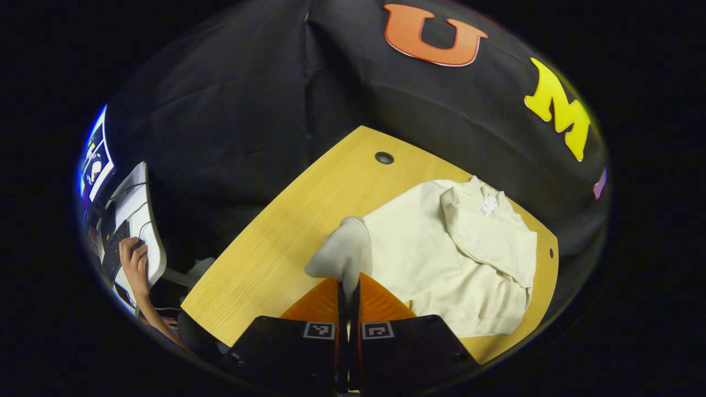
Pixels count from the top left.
(1) The point at (232, 120): less than 8 inches from camera? Return a boolean.
Solution: False
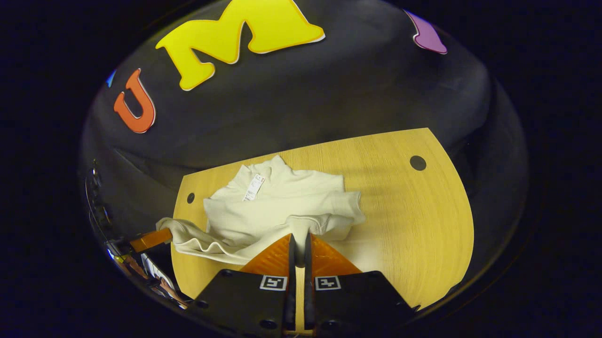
(2) The point at (202, 229): less than 7 inches from camera? Return a boolean.
Solution: False
